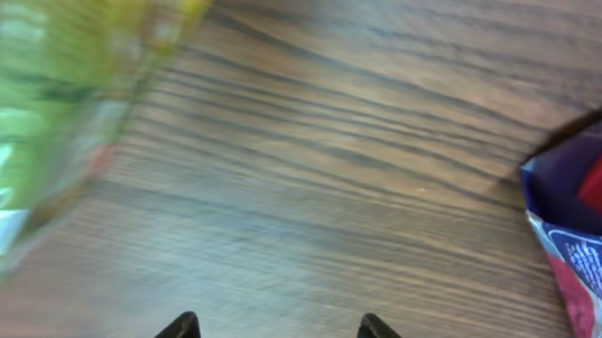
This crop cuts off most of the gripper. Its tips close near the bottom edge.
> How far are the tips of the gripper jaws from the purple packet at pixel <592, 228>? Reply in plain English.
The purple packet at pixel <592, 228> lies roughly 102 millimeters from the fingertips.
